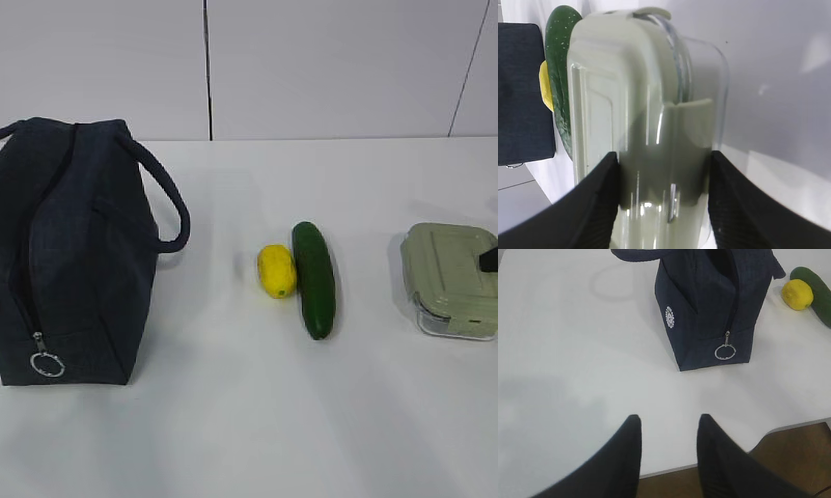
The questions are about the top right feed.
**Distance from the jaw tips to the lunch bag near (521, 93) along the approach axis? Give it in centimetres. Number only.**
29.5

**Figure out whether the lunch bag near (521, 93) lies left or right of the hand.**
left

